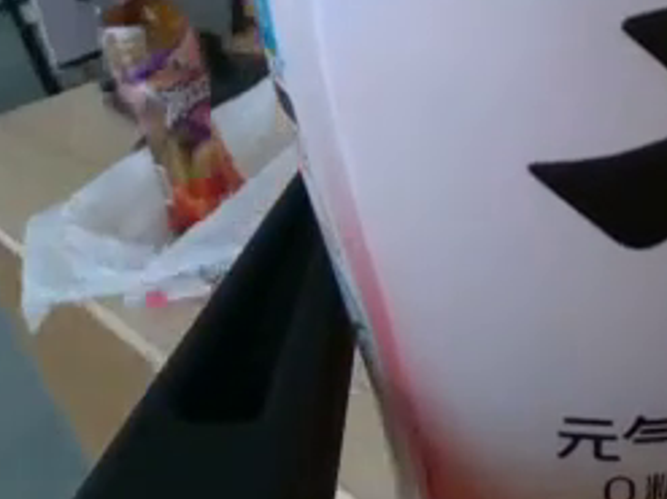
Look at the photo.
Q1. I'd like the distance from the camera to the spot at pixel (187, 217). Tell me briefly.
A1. It's 0.753 m away.

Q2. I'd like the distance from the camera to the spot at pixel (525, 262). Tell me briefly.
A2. It's 0.072 m away.

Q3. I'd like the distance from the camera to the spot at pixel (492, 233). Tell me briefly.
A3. It's 0.071 m away.

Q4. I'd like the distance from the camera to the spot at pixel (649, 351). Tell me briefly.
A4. It's 0.073 m away.

